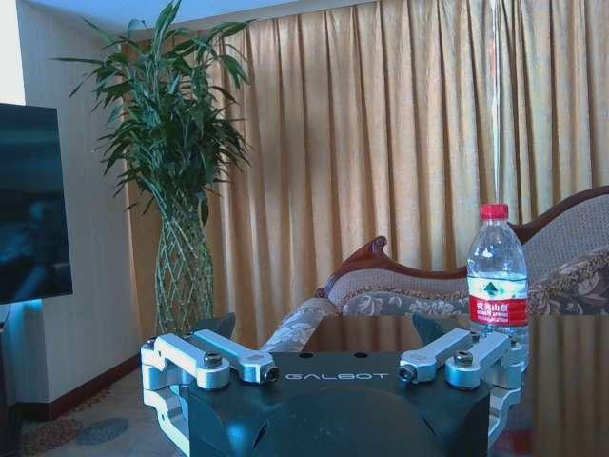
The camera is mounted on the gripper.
How far from the camera would you say the spot at pixel 281,184 is? Answer in cm. Spell it out. Answer: Two hundred fifty centimetres
What's the camera's distance to the spot at pixel 581,61? Answer in cm. Spell it out. Answer: Two hundred fourteen centimetres
I want to know how far the spot at pixel 371,25 is from the camera. Answer in cm. Spell it out. Answer: Two hundred thirty-four centimetres
From the camera's point of view, how much farther is the spot at pixel 223,277 than the spot at pixel 195,93? Answer in cm. Spell it out. Answer: Sixty-four centimetres
